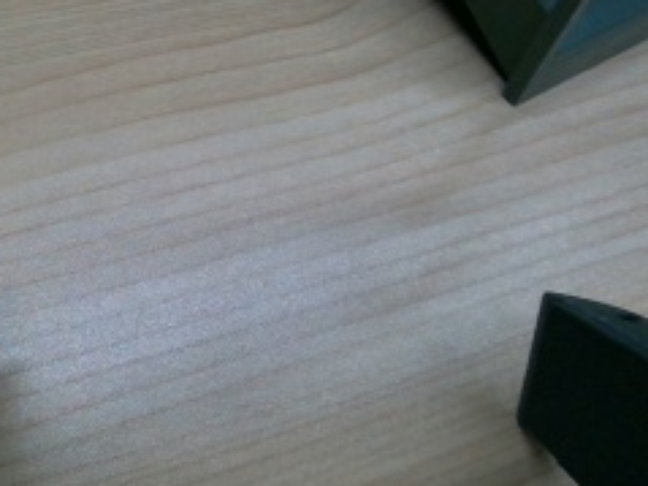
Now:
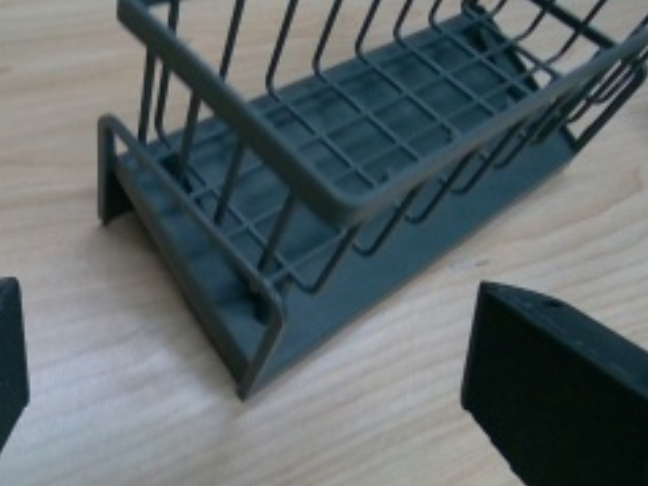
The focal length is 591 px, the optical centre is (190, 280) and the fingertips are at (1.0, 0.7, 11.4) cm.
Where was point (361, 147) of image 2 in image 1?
out of view
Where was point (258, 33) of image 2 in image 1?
out of view
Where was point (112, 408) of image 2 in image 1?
[306, 98]
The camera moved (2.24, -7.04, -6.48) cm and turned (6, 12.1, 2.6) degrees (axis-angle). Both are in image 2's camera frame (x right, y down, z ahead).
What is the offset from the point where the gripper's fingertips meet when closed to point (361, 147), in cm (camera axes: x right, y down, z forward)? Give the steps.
Match in image 1: out of view, so can't triangulate
Depth ≈ 24.4 cm
Right of the camera = (x − centre x) × depth ÷ focal length = (361 − 190) × 24.4 ÷ 591 = 7.1 cm
Down from the camera = (y − centre y) × depth ÷ focal length = (147 − 280) × 24.4 ÷ 591 = -5.5 cm
Offset = (right, down, depth) − fingertips = (7.1, -5.5, 24.4) − (1.0, 0.7, 11.4) = (6.1, -6.2, 13.0) cm
Between the fingers? no
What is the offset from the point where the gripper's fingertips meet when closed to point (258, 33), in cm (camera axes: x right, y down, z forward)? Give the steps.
Match in image 1: out of view, so can't triangulate
Depth ≈ 33.2 cm
Right of the camera = (x − centre x) × depth ÷ focal length = (258 − 190) × 33.2 ÷ 591 = 3.8 cm
Down from the camera = (y − centre y) × depth ÷ focal length = (33 − 280) × 33.2 ÷ 591 = -13.9 cm
Offset = (right, down, depth) − fingertips = (3.8, -13.9, 33.2) − (1.0, 0.7, 11.4) = (2.8, -14.6, 21.8) cm
Between the fingers? no
